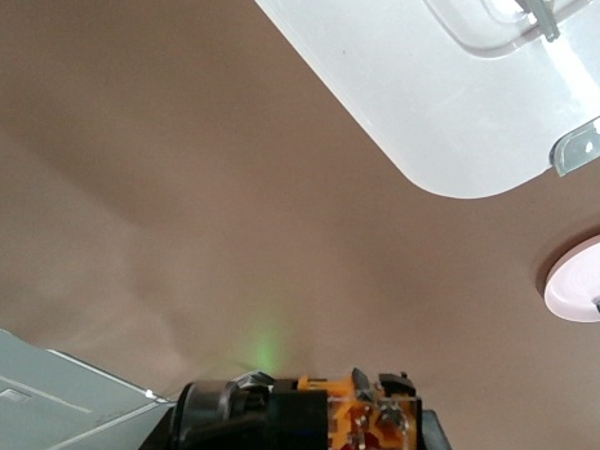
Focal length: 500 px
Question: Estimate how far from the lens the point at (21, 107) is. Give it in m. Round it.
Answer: approximately 0.49 meters

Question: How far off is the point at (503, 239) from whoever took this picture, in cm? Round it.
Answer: approximately 60 centimeters

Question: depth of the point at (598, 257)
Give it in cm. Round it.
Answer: approximately 61 centimeters

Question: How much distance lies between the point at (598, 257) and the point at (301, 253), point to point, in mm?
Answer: approximately 377 millimeters

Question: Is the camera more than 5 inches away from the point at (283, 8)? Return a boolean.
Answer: true

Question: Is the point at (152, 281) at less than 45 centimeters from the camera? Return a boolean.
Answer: false

